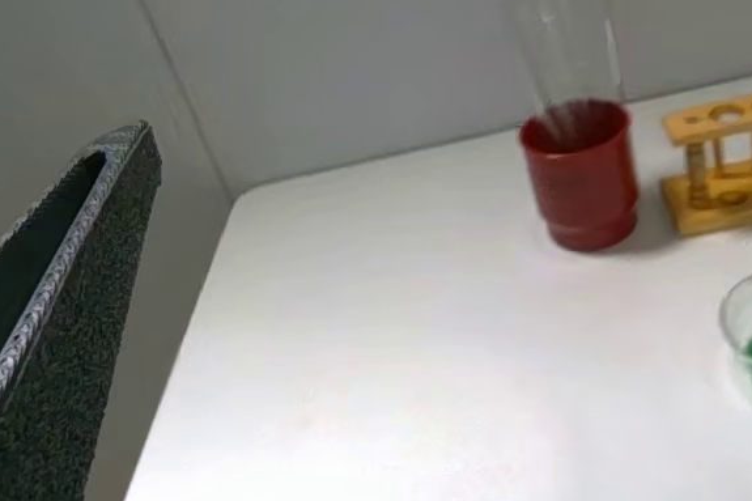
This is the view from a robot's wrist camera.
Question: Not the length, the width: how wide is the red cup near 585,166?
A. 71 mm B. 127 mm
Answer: A

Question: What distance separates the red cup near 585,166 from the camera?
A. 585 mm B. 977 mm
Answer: A

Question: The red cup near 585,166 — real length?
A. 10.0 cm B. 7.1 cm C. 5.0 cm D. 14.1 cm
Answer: A

